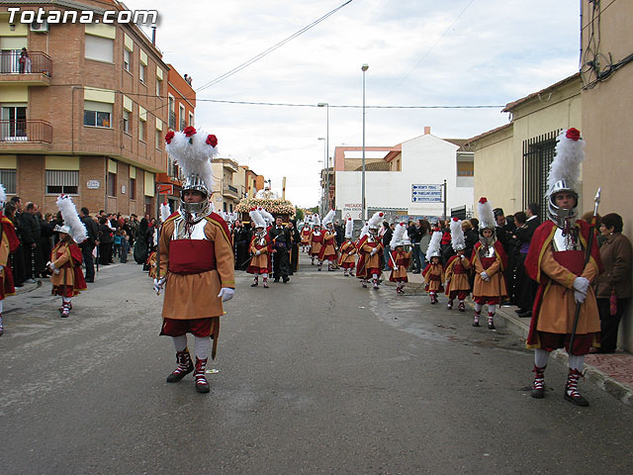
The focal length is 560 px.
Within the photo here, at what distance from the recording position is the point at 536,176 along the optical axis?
1318 centimetres

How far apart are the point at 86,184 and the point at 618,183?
2518 cm

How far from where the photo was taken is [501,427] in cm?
446

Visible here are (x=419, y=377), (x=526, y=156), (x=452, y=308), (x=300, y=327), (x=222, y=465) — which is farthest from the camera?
(x=526, y=156)

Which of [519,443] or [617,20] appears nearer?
[519,443]

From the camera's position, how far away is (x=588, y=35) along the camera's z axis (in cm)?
801

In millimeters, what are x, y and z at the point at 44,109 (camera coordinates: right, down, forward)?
(-13144, -6178, 27125)

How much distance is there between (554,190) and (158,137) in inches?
1303

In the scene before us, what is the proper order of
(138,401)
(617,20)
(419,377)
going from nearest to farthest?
(138,401) → (419,377) → (617,20)

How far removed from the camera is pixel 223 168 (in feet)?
219

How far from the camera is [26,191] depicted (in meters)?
27.4

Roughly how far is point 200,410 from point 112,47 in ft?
89.1

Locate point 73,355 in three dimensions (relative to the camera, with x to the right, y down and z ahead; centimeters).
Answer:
(-287, 140, 664)

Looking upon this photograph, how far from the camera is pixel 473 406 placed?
4.98 metres

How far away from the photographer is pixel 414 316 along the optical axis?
10297 mm

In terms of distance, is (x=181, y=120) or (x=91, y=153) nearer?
(x=91, y=153)

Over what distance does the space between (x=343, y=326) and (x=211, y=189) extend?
4.00 meters

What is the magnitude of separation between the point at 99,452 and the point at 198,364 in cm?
161

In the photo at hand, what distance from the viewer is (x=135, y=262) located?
21.3m

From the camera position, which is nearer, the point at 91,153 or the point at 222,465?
the point at 222,465

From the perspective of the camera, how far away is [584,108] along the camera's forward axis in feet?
26.6

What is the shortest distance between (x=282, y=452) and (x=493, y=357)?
3946 mm

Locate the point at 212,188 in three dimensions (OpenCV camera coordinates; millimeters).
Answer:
(-1074, -504, 5789)
